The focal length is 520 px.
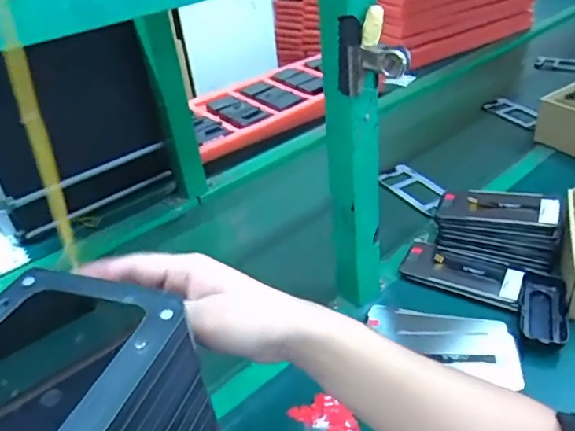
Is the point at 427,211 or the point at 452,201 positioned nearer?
the point at 452,201

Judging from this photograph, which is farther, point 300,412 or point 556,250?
point 556,250

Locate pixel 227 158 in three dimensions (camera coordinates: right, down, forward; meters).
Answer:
(-0.116, -0.113, 1.033)

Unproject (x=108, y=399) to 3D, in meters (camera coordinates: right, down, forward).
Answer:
(-0.079, 0.082, 0.241)

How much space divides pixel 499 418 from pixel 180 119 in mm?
671

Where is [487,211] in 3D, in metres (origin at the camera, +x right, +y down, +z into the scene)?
(0.277, -0.005, 0.702)

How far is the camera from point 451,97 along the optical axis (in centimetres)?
131.7

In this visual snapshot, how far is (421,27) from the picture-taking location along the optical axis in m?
1.408

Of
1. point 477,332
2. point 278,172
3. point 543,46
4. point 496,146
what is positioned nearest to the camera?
point 477,332

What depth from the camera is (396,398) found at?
1.217 feet

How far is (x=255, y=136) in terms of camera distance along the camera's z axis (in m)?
1.017

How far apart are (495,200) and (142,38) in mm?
566

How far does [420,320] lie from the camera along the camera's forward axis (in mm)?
592

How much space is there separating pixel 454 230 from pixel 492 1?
3.663 ft

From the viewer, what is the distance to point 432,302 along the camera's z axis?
66.9 cm

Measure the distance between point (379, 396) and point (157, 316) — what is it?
18.0 centimetres

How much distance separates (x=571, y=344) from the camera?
1.853 feet

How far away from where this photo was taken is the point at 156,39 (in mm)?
777

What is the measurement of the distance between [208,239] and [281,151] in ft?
0.785

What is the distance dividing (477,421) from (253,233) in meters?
0.554

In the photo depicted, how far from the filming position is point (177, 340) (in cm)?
27.9

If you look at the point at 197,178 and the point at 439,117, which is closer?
the point at 197,178

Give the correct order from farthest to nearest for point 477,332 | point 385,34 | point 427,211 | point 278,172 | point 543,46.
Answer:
point 543,46, point 385,34, point 278,172, point 427,211, point 477,332
